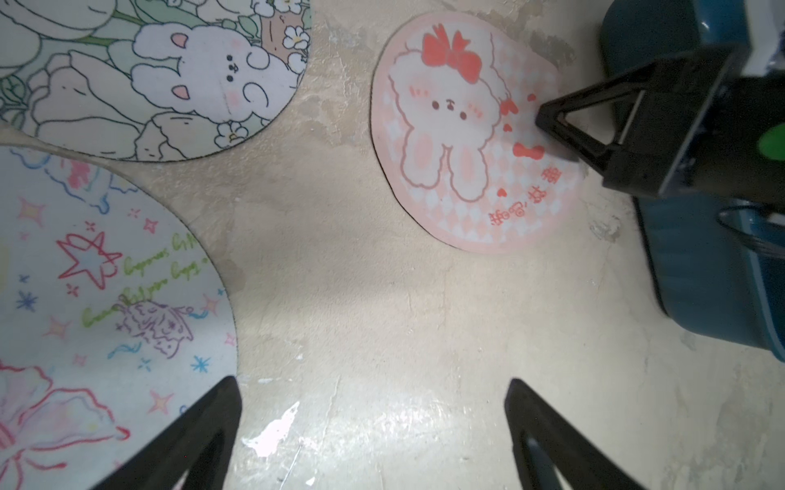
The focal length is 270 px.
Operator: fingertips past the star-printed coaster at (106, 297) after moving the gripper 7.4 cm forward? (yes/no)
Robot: yes
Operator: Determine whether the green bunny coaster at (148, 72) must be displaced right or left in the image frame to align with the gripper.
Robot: right
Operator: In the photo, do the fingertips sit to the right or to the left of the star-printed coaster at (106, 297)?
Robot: right
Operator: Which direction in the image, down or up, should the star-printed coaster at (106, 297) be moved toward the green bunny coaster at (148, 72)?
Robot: up
